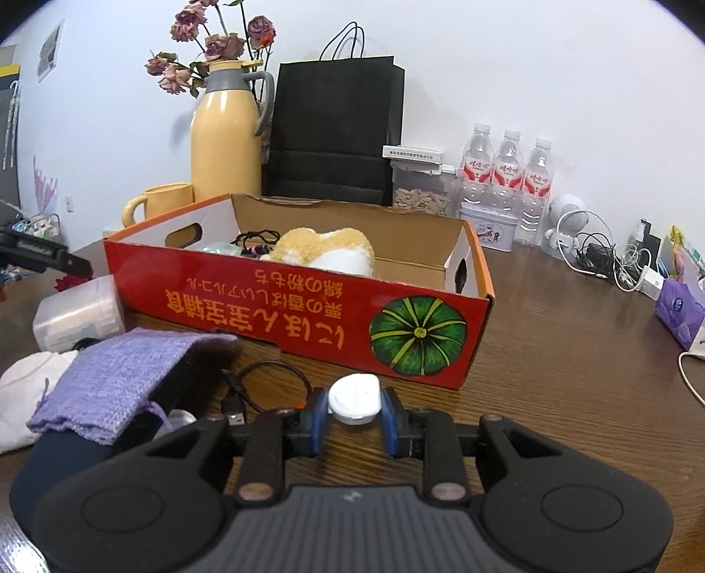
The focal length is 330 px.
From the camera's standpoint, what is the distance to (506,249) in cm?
52.2

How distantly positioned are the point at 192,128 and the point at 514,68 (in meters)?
0.640

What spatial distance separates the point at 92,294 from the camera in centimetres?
20.7

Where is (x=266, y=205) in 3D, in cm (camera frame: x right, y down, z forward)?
(-11.9, -15.4, 41.7)

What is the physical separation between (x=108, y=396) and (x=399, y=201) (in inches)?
21.34

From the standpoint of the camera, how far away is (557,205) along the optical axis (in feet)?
1.700

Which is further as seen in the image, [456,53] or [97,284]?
[456,53]

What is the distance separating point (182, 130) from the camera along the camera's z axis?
2.489 feet

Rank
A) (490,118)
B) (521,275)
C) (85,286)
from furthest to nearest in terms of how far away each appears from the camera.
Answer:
(490,118) → (521,275) → (85,286)

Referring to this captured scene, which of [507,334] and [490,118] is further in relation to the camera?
[490,118]

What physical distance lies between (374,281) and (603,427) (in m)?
0.199

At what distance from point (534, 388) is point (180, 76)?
0.786 m

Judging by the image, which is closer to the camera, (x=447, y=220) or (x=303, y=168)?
(x=447, y=220)

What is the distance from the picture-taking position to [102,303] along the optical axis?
204mm

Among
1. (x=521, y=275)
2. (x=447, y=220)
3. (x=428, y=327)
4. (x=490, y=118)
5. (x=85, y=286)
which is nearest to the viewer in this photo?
(x=428, y=327)

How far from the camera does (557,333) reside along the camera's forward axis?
292 millimetres

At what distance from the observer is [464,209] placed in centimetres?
51.8

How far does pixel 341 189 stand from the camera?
1.934ft

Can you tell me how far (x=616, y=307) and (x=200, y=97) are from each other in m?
1.068

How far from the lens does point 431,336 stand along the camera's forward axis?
0.192m

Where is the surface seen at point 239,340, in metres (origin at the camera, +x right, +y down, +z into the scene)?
(-0.087, 0.017, 0.240)

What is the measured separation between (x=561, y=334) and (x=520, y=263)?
222 millimetres

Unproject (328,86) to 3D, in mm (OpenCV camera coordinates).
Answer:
(-48, -442, 510)
